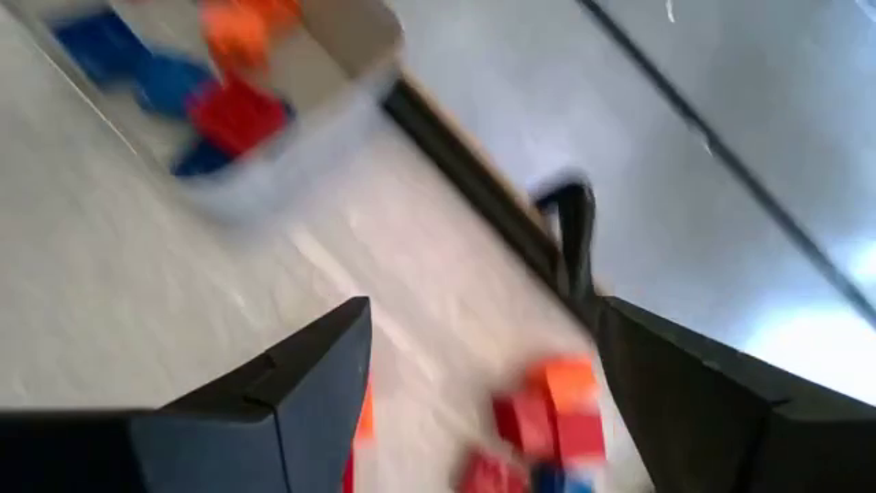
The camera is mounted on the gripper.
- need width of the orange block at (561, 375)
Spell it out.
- Thirty-six millimetres.
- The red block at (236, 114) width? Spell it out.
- Thirty-seven millimetres.
